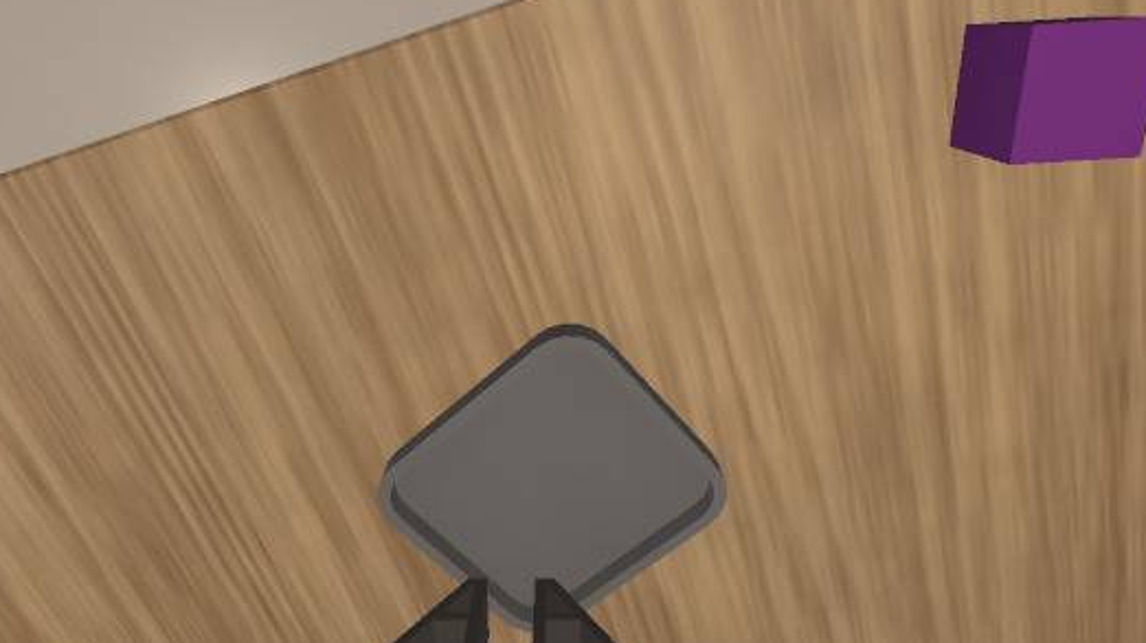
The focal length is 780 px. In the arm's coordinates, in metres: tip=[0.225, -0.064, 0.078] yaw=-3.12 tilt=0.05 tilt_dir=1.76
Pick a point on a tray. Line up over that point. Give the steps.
Tray: at (554, 477)
Going straight down, the gripper lands at: (531, 320)
Gap right in the picture ≈ 0.008 m
Gap up in the picture ≈ -0.072 m
Picture right, in the arm's axes = (cos(yaw), sin(yaw)) = (cos(-3.12), sin(-3.12)) = (-1.000, -0.022)
Picture up, in the arm's axes = (-sin(yaw), cos(yaw)) = (0.022, -1.000)
Move = gap right × picture right + gap up × picture up = 0.008 × (-1.000, -0.022) + (-0.072) × (0.022, -1.000) = (-0.010, 0.072) m
Target = tip + move = (0.225, -0.064) + (-0.010, 0.072) = (0.215, 0.008) m
Length of the move = √((-0.010)² + 0.072²) = 0.073 m
Lined up before moving (within 0.02 m)? 0.073 ≥ 0.02, so no
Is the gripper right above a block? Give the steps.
Block: at (1059, 88)
Going straight down, the gripper lands at: (531, 320)
Gap right in the picture ≈ 0.165 m
Gap up in the picture ≈ 0.090 m
Picture right, in the arm's axes = (cos(yaw), sin(yaw)) = (cos(-3.12), sin(-3.12)) = (-1.000, -0.022)
Picture up, in the arm's axes = (-sin(yaw), cos(yaw)) = (0.022, -1.000)
Move = gap right × picture right + gap up × picture up = 0.165 × (-1.000, -0.022) + 0.090 × (0.022, -1.000) = (-0.163, -0.094) m
Target = tip + move = (0.225, -0.064) + (-0.163, -0.094) = (0.062, -0.158) m
Length of the move = √((-0.163)² + (-0.094)²) = 0.188 m
Lined up (within 0.02 m)? 0.188 ≥ 0.02, so no
